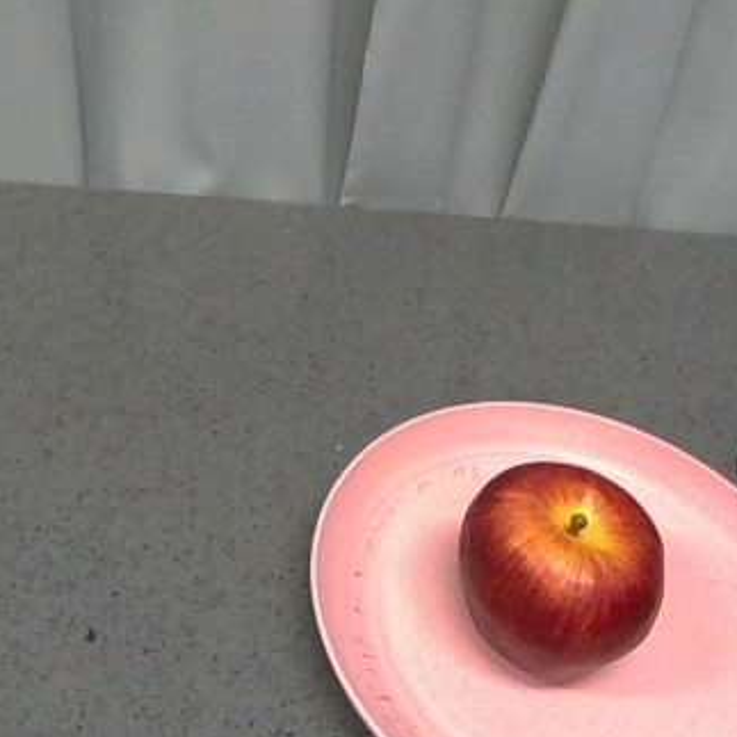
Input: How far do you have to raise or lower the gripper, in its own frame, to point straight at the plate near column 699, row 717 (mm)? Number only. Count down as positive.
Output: 277
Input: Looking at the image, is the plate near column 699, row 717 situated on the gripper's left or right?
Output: right
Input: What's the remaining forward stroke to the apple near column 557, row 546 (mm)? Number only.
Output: 170
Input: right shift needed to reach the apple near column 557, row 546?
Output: yes
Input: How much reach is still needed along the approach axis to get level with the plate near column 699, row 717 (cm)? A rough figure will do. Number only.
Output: 15
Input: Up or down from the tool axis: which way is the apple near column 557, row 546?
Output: down
